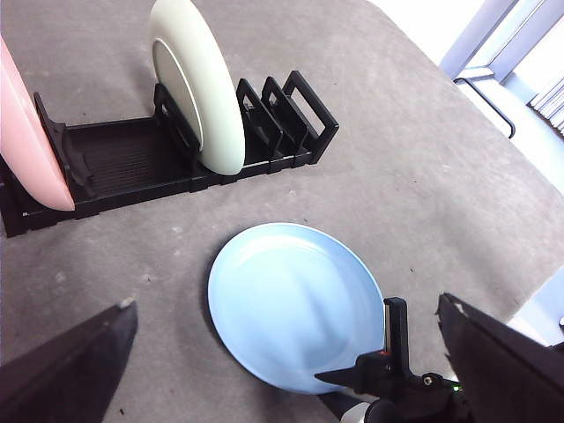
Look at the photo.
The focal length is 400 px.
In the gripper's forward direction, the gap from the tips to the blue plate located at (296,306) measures 283 mm.
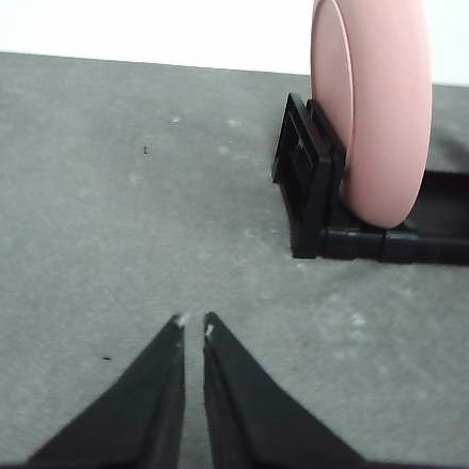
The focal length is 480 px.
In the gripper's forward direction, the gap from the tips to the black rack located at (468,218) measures 267 mm.
